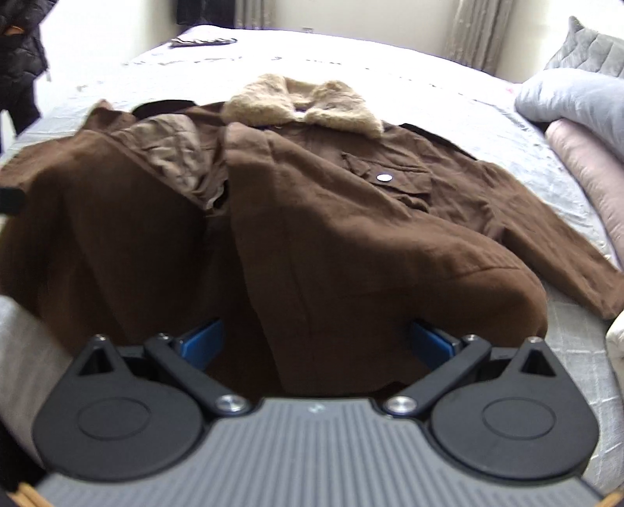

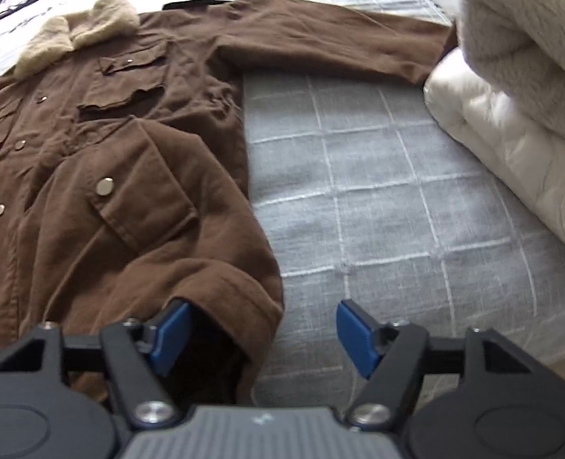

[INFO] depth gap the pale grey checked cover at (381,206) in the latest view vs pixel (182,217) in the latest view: 42 millimeters.
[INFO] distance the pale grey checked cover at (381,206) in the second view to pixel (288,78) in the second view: 198 millimeters.
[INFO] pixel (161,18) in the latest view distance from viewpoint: 499 millimeters.
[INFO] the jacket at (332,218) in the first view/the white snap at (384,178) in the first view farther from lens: The white snap.
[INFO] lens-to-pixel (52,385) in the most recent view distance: 56 millimeters.
